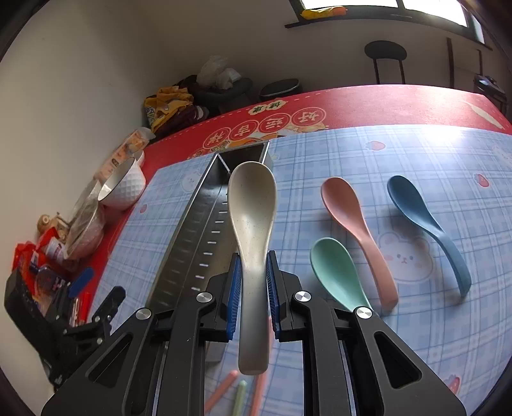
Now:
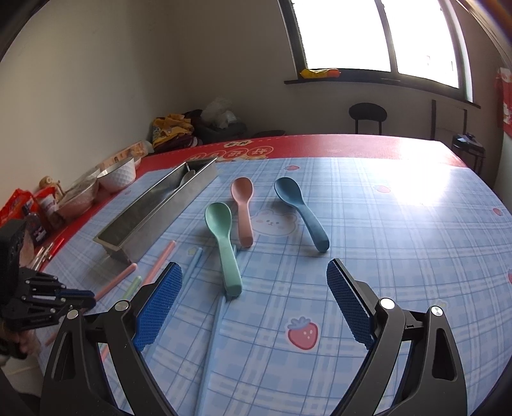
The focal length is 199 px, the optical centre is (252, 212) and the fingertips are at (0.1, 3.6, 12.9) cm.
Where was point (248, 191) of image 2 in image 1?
[354, 205]
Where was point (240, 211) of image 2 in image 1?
[369, 253]
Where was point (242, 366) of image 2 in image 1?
out of view
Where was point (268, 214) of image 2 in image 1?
[393, 242]
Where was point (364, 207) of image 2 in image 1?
[479, 214]
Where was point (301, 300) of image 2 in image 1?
[451, 360]
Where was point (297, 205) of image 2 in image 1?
[434, 231]
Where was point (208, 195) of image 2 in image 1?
[280, 208]
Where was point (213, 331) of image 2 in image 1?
out of view
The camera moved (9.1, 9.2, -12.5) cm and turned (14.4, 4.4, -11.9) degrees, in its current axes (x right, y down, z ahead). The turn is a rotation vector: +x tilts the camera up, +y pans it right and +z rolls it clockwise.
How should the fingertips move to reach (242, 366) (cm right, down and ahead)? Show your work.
Same point in image 1: out of view, so can't triangulate
Depth by eye: about 11.8 cm
Right of the camera: about -0.8 cm
Down from the camera: about 11.7 cm
From the fingertips = (right, down, depth) - fingertips = (-0.8, 11.7, 11.8) - (0.1, 3.6, 12.9) = (-0.9, 8.1, -1.1) cm
Between the fingers? no
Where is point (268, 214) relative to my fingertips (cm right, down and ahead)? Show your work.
Same point in image 1: (393, 242)
Lens distortion: too large to triangulate
Depth by eye: about 27.4 cm
Right of the camera = (x - centre x) * depth / focal length = (268 - 252) * 27.4 / 199 = 2.2 cm
Down from the camera = (y - centre y) * depth / focal length = (214 - 212) * 27.4 / 199 = 0.3 cm
From the fingertips = (right, down, depth) - fingertips = (2.2, 0.3, 27.4) - (0.1, 3.6, 12.9) = (2.1, -3.3, 14.5) cm
Between the fingers? no
